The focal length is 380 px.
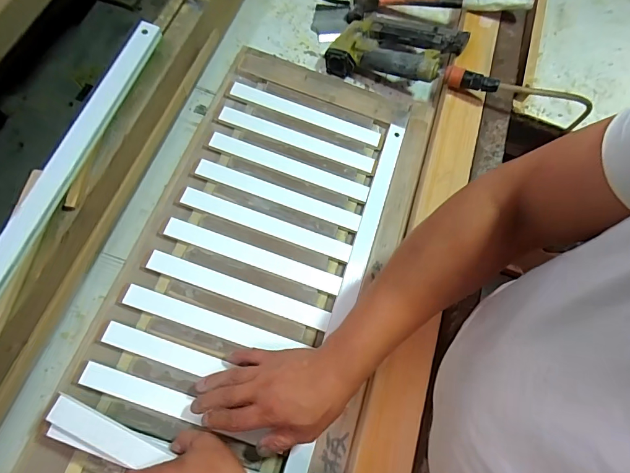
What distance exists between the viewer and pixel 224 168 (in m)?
0.519

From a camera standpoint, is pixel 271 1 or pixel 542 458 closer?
pixel 542 458

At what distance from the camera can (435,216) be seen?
35.4 centimetres

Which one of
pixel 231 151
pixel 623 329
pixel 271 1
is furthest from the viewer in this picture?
pixel 271 1

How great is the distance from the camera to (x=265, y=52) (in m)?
0.613

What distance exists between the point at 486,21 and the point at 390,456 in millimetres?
675

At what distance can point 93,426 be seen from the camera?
371mm

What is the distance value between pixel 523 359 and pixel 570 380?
4.2 cm

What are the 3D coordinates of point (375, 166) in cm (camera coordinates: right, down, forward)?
(8.8, -10.1, 55.5)

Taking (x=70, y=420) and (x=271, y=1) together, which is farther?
(x=271, y=1)

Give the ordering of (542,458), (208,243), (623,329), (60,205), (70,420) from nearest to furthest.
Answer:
(623,329) < (542,458) < (70,420) < (60,205) < (208,243)

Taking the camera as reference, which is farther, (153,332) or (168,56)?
(168,56)

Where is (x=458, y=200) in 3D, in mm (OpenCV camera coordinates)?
(127, -32, 340)

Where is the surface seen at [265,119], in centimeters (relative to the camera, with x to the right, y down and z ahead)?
(-7.2, -16.9, 55.5)

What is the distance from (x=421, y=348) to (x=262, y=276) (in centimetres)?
20.5

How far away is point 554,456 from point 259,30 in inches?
26.76

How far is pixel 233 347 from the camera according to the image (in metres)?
0.444

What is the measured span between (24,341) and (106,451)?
0.473ft

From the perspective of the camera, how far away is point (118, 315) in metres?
0.446

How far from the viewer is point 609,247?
23.3 centimetres

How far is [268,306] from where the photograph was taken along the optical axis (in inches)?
18.36

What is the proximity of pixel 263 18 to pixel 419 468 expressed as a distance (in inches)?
27.47

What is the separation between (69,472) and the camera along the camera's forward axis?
39.2 centimetres
